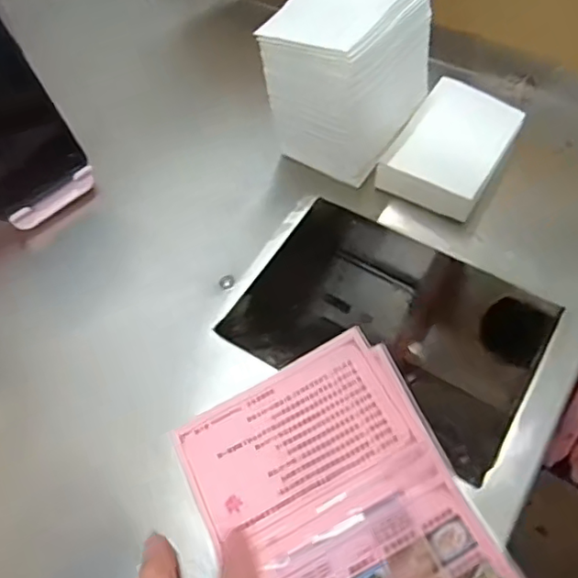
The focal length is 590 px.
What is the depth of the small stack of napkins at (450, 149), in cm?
41.5
